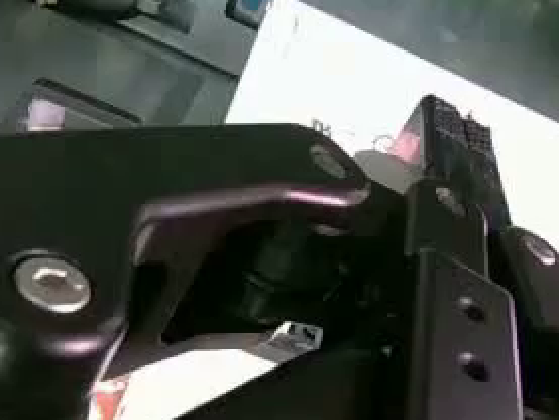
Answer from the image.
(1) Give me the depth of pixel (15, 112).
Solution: 23.1 cm from the camera.
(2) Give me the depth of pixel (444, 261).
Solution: 10.4 cm from the camera.
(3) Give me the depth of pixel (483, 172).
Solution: 15.3 cm from the camera.
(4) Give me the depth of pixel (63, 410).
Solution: 7.9 cm from the camera.
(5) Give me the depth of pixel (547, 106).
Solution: 21.2 cm from the camera.
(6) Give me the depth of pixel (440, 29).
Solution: 22.5 cm from the camera.
